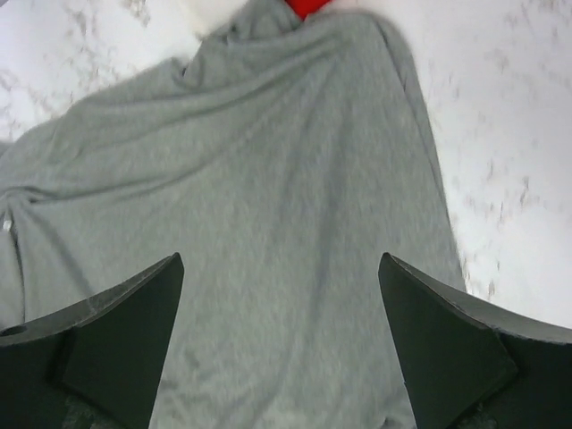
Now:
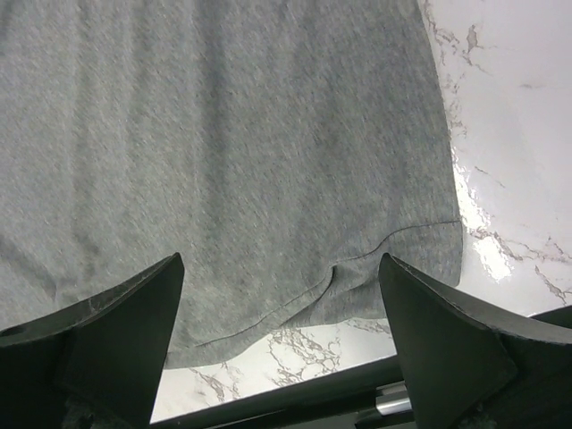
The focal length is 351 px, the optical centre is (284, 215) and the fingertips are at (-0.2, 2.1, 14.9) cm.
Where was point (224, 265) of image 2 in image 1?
[303, 399]
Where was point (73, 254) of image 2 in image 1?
[180, 365]
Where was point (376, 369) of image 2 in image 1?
out of view
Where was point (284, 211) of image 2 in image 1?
[354, 367]
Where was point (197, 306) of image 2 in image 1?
[275, 425]
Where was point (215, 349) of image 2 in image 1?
out of view
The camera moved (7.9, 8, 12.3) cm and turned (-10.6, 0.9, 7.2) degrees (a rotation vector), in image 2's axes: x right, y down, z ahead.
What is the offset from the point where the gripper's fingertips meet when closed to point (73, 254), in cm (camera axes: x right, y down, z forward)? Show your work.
In image 1: (180, 365)
Lens distortion: small
Corrected for the turn = (180, 365) rotated by (10.6, -0.9, -7.2) degrees = (195, 305)
Parallax in x = 195 - 73 = 122 px
Pixels from centre = 195 - 284 = -89 px
Depth = (focal length × move right - pixels from centre × move ahead) / parallax = (351 × 7.9 - (-89) × 12.3) / 122 = (2772.9 - (-1094.7)) / 122 = 3867.6 / 122 = 31.7 cm
Right of the camera ≈ -19.3 cm
Down from the camera ≈ 3.5 cm
From the fingertips = (right, down, depth) - fingertips = (-19.3, 3.5, 31.7) - (-0.2, 2.1, 14.9) = (-19.1, 1.4, 16.8) cm
Between the fingers? no
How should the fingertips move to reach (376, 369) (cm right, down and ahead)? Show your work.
In image 1: out of view, so can't triangulate
Estimated depth ≈ 26.9 cm
Right of the camera ≈ 7.2 cm
Down from the camera ≈ 11.9 cm
From the fingertips = (right, down, depth) - fingertips = (7.2, 11.9, 26.9) - (-0.2, 2.1, 14.9) = (7.4, 9.8, 12.0) cm
Between the fingers? no
